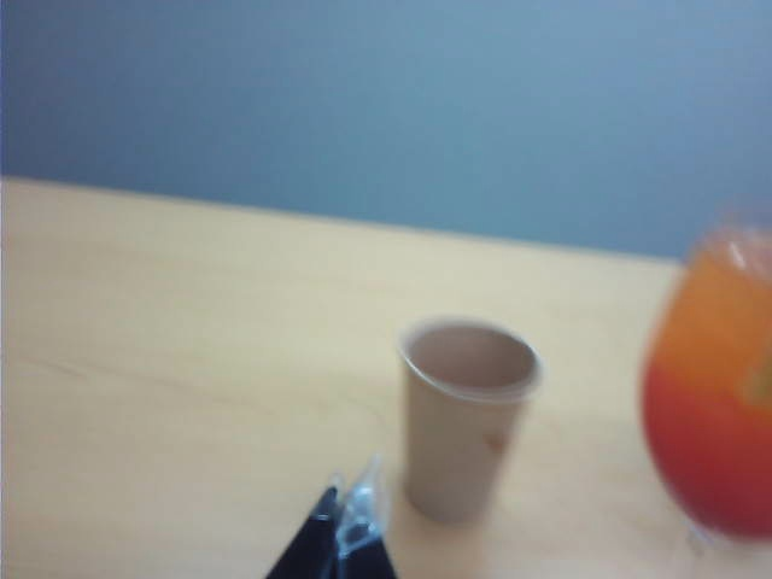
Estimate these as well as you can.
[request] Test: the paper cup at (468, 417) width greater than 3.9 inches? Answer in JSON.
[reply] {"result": false}
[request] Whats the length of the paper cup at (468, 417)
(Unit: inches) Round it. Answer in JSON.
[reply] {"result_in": 4}
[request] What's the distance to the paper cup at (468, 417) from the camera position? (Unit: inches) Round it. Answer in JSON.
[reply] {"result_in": 10}
